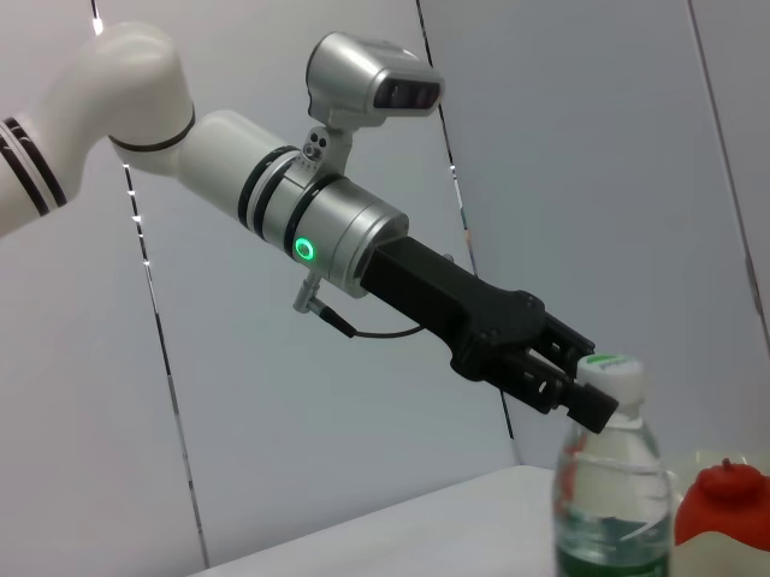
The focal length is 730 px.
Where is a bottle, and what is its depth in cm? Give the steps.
Position in the image: (606, 481)
Edges: (557, 465), (661, 465)
Size in the image = 661 - 557 = 104 px
True size ≈ 5.8 cm
Depth = focal length * true size / size in the image = 730 * 5.8 / 104 = 40.7 cm
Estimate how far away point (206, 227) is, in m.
0.862
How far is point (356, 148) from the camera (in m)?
0.938
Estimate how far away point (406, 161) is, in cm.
96.2
